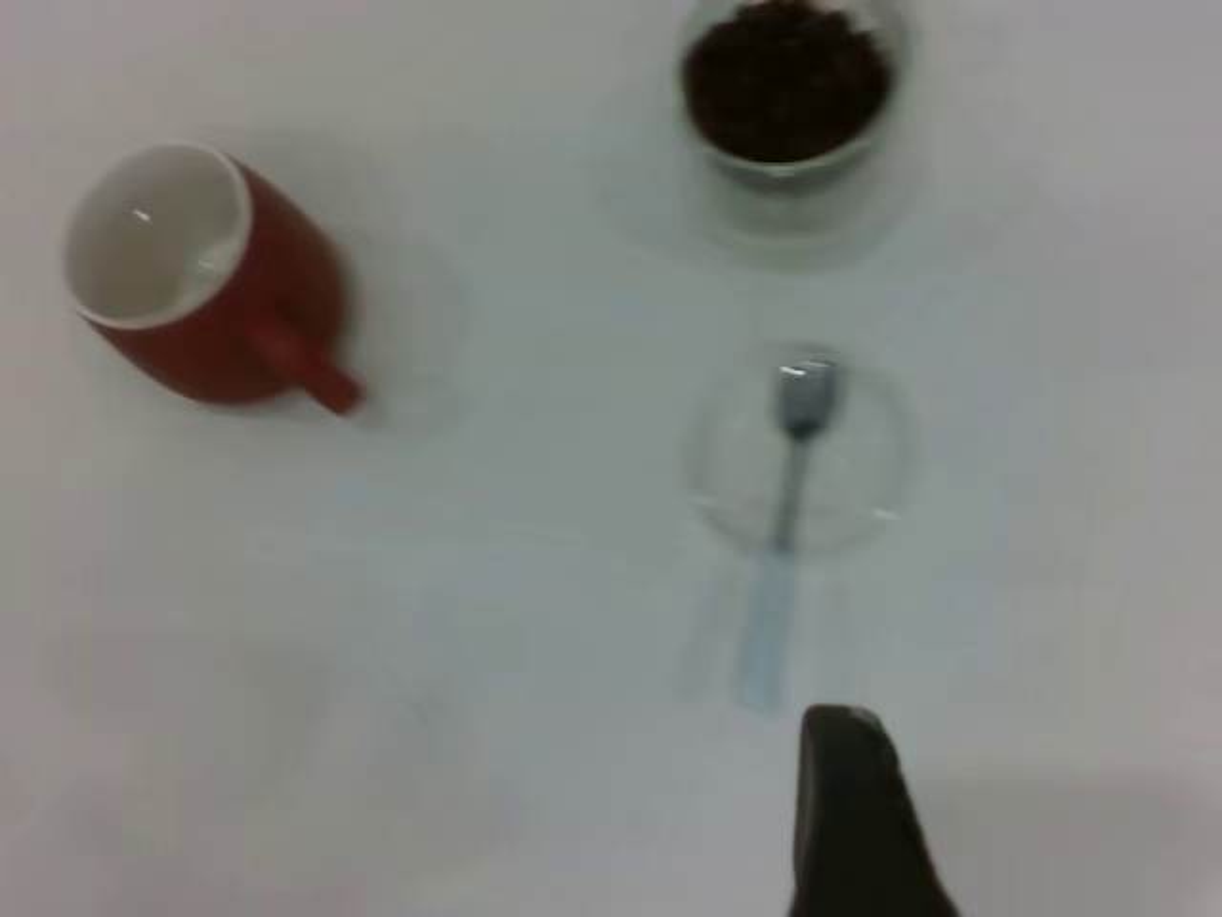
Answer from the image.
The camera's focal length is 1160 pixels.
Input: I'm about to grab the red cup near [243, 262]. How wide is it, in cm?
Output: 8.8cm
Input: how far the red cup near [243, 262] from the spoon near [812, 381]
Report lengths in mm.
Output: 225mm
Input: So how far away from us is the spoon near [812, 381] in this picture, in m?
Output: 0.470m
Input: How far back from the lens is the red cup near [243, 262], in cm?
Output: 43.3cm
